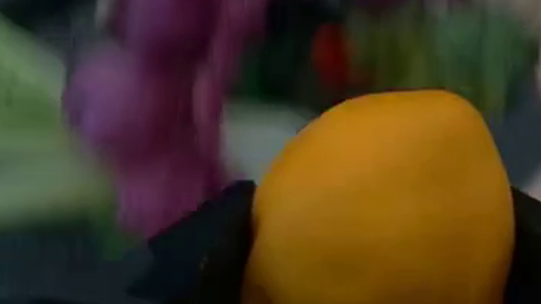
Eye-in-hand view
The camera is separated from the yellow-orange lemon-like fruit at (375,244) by 7.8 centimetres.
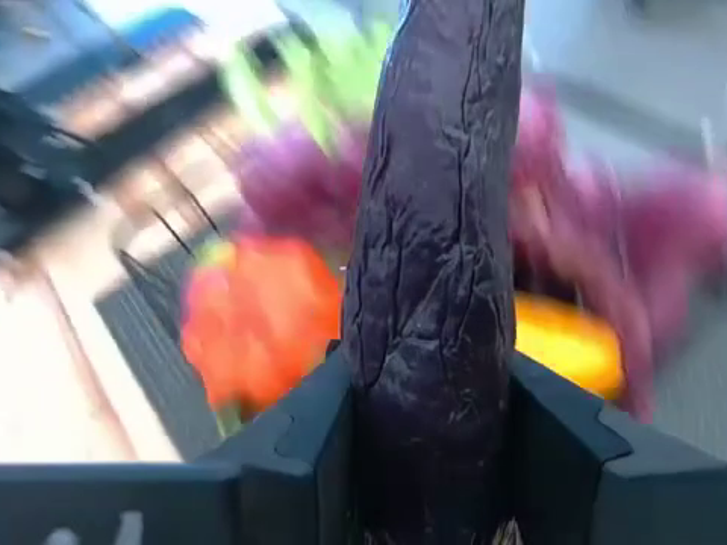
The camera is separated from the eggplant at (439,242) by 7.7 centimetres.
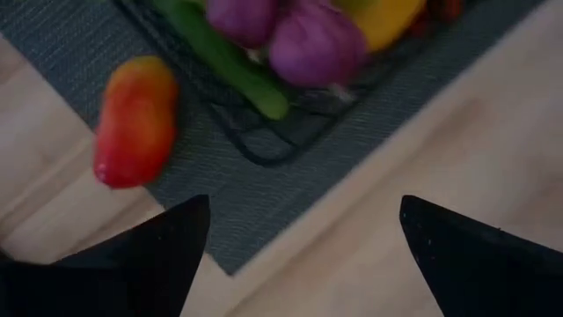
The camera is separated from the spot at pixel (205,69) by 28.0 centimetres.
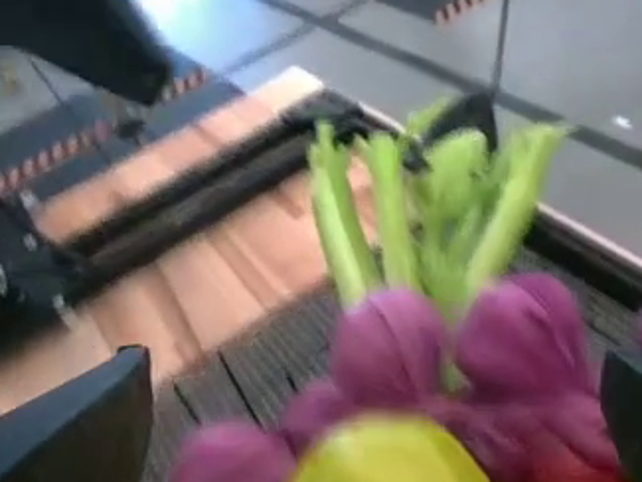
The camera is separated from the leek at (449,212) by 33.1 centimetres.
